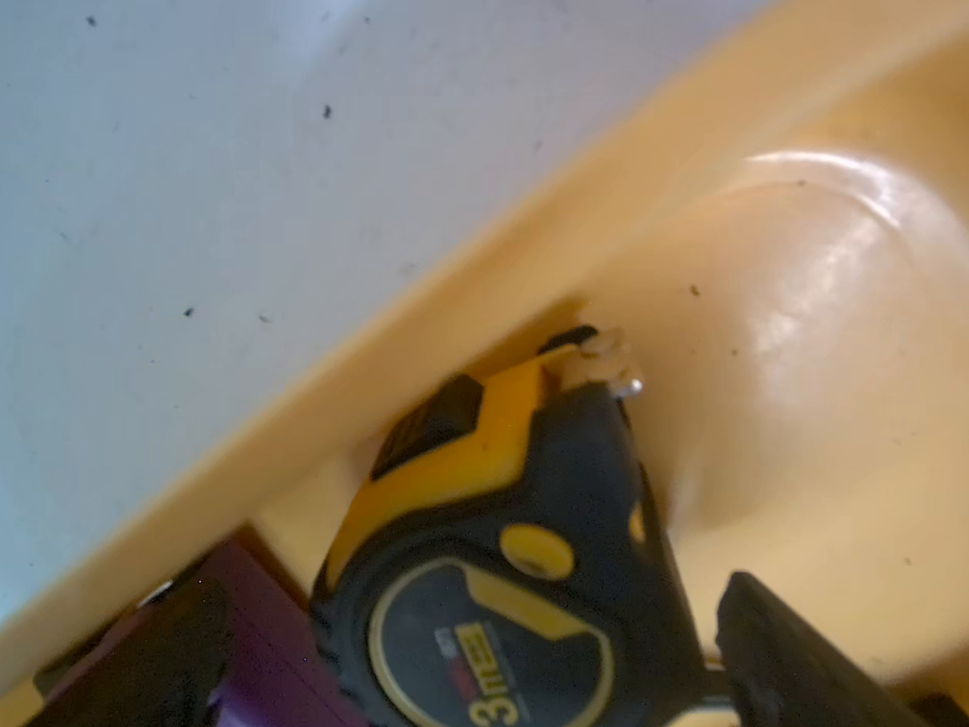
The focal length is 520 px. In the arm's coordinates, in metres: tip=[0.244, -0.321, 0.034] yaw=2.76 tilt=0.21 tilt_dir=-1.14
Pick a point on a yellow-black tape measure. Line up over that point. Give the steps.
Yellow-black tape measure: at (487, 650)
Spot straight below the gripper: (474, 600)
Offset right in the picture ≈ 0.005 m
Offset up in the picture ≈ 0.004 m
Picture right, in the arm's axes = (cos(yaw), sin(yaw)) = (cos(2.76), sin(2.76)) = (-0.928, 0.372)
Picture up, in the arm's axes = (-sin(yaw), cos(yaw)) = (-0.372, -0.928)
Move = offset right × picture right + offset up × picture up = 0.005 × (-0.928, 0.372) + 0.004 × (-0.372, -0.928) = (-0.006, -0.002) m
Target = tip + move = (0.244, -0.321) + (-0.006, -0.002) = (0.238, -0.323) m
Length of the move = √((-0.006)² + (-0.002)²) = 0.006 m
Lined up before the move (within 0.02 m)? 0.006 < 0.02, so yes
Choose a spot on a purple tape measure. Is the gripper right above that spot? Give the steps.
Purple tape measure: at (287, 650)
Spot straight below the gripper: (474, 600)
Offset right in the picture ≈ -0.044 m
Offset up in the picture ≈ -0.028 m
Picture right, in the arm's axes = (cos(yaw), sin(yaw)) = (cos(2.76), sin(2.76)) = (-0.928, 0.372)
Picture up, in the arm's axes = (-sin(yaw), cos(yaw)) = (-0.372, -0.928)
Move = offset right × picture right + offset up × picture up = -0.044 × (-0.928, 0.372) + (-0.028) × (-0.372, -0.928) = (0.051, 0.010) m
Target = tip + move = (0.244, -0.321) + (0.051, 0.010) = (0.295, -0.311) m
Length of the move = √(0.051² + 0.010²) = 0.052 m
Lined up (within 0.02 m)? 0.052 ≥ 0.02, so no
